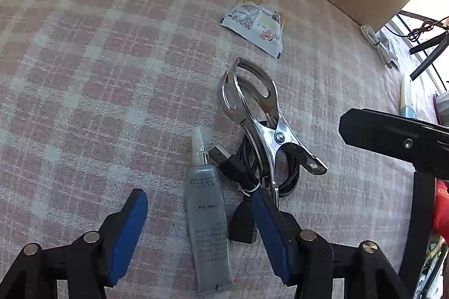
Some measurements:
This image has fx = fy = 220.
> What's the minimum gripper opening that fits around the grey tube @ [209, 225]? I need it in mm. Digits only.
25
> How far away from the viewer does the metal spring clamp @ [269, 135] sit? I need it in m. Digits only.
0.137
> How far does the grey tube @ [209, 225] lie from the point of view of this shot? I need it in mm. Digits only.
130
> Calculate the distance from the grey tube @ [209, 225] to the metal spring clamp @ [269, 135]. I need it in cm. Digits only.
6.9
